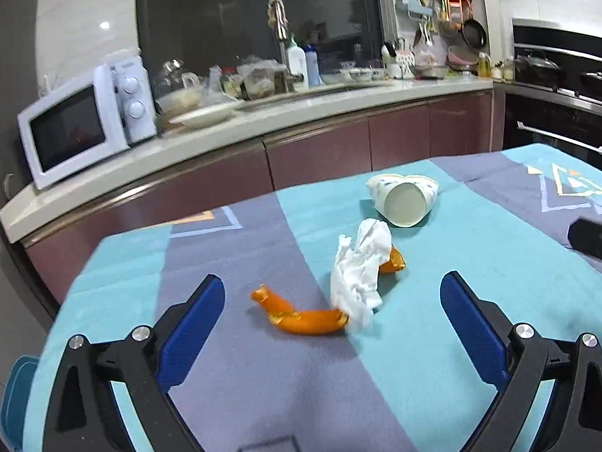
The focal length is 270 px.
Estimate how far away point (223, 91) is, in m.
1.014
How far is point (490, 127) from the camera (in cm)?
142.3
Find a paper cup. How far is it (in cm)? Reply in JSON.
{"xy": [405, 196], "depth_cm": 28.4}
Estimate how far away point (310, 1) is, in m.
1.231
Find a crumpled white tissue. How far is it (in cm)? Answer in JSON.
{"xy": [360, 274], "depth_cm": 19.0}
